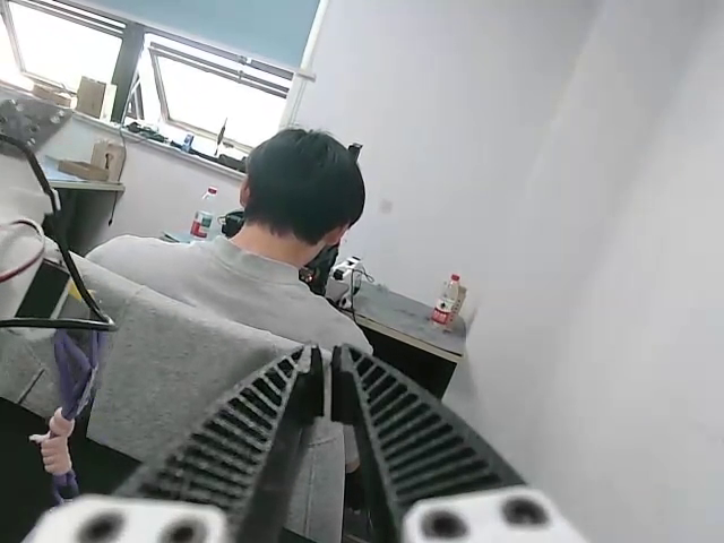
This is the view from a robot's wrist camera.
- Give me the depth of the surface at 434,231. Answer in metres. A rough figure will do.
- 2.40 m
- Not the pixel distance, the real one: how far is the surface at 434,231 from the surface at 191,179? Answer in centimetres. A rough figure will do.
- 126 cm
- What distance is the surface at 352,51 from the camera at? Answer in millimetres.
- 2363 mm
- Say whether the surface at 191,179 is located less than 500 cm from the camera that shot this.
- Yes
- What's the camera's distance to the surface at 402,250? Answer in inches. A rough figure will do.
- 96 in
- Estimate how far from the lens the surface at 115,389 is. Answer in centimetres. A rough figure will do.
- 63 cm
